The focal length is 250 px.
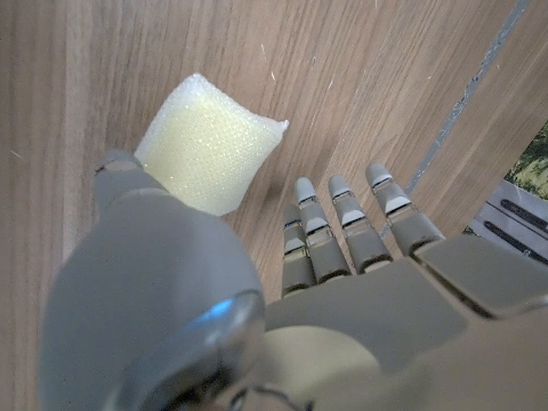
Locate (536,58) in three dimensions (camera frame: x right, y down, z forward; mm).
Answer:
(335, -172, 307)

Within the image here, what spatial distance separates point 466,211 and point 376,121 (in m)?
0.338

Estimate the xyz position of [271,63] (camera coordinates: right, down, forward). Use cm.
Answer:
(-0.1, -9.3, 18.4)

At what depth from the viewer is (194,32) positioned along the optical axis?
6.24 inches

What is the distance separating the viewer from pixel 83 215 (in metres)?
0.187

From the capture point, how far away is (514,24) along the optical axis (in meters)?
0.262

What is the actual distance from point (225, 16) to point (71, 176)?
0.134m

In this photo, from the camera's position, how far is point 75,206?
0.182 meters

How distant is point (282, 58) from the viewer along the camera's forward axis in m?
0.186

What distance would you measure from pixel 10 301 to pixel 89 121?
0.143 metres

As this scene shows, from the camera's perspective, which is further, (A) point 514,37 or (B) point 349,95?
(A) point 514,37

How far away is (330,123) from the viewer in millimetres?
231

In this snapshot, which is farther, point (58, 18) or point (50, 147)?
point (50, 147)

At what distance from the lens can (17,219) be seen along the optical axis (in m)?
0.172

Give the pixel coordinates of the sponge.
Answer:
(206, 142)

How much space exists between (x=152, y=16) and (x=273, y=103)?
0.289 ft

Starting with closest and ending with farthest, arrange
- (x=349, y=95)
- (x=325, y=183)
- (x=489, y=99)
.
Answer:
1. (x=349, y=95)
2. (x=325, y=183)
3. (x=489, y=99)

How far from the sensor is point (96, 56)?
14.7 centimetres
